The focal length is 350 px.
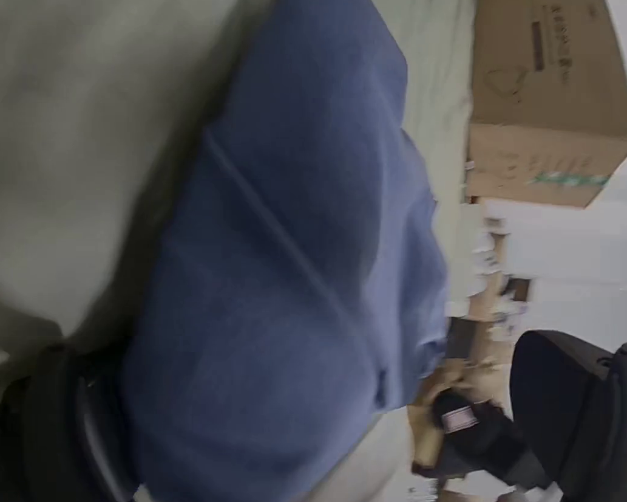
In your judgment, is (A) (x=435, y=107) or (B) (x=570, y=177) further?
(B) (x=570, y=177)

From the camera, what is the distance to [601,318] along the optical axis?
7.437ft

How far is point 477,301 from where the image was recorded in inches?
68.11

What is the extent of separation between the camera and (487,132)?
0.81 metres

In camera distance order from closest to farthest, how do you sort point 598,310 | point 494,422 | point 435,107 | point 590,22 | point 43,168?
point 43,168 < point 494,422 < point 435,107 < point 590,22 < point 598,310

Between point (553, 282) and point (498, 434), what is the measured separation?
2.96 m

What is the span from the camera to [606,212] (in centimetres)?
201.2

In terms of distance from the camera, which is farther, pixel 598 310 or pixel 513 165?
pixel 598 310

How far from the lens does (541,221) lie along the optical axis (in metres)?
2.51

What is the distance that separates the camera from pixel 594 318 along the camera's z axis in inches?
90.39

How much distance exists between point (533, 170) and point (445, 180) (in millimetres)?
654

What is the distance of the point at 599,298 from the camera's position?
7.537ft

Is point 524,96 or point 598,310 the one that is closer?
point 524,96

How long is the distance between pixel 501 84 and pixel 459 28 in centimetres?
42.2

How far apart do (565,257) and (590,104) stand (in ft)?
7.75

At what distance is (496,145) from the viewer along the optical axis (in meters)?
0.85

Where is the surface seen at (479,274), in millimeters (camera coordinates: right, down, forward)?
(474, 82, 924)

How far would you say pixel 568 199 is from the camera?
1013 mm

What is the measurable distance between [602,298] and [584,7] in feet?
8.48

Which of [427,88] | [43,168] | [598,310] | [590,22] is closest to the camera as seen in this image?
[43,168]

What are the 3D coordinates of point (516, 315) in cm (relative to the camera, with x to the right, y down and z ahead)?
(160.7, 58.5, 247.3)

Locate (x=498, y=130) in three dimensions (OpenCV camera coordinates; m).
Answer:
(0.487, -0.303, 0.782)

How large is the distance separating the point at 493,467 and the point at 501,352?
2.56 m
